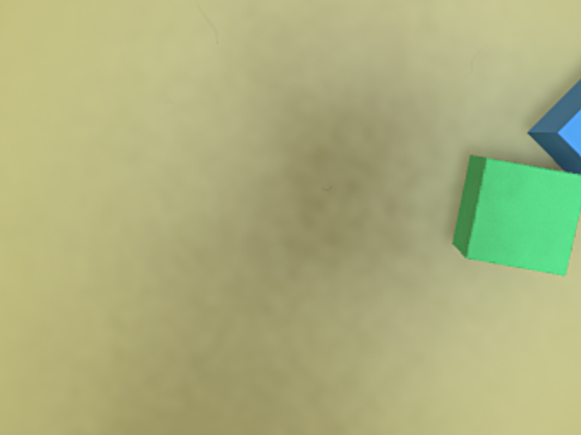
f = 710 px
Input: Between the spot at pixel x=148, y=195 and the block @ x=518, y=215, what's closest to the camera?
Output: The block @ x=518, y=215.
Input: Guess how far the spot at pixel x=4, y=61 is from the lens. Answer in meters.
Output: 0.369 m.
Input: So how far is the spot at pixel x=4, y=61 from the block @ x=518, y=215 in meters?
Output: 0.261 m.
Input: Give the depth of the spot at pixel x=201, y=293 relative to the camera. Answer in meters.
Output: 0.374 m.
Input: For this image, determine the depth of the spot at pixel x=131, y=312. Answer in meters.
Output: 0.379 m.
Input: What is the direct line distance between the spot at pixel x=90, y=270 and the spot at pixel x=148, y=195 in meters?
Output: 0.051 m.
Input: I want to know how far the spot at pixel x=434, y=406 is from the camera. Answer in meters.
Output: 0.371 m.
